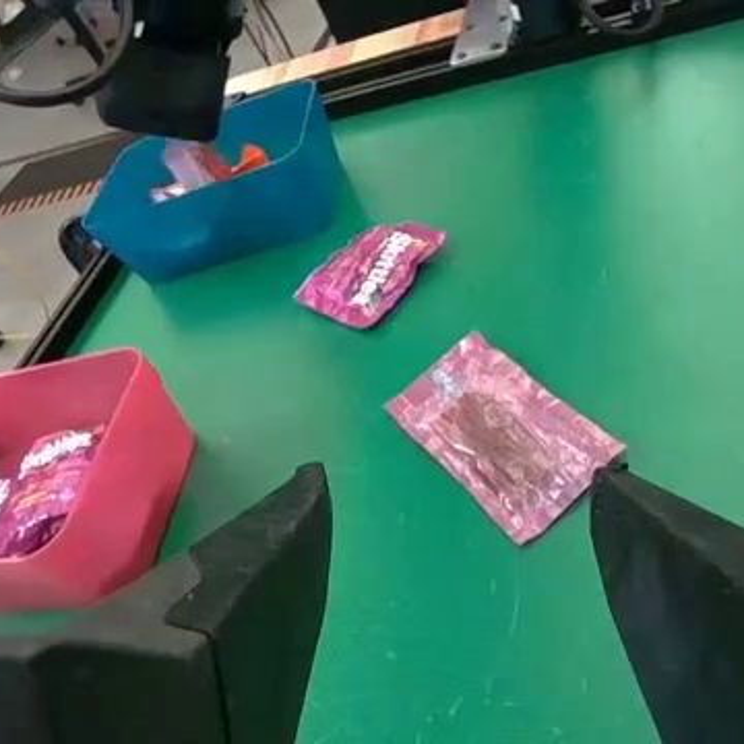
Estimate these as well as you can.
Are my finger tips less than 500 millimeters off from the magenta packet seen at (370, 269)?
yep

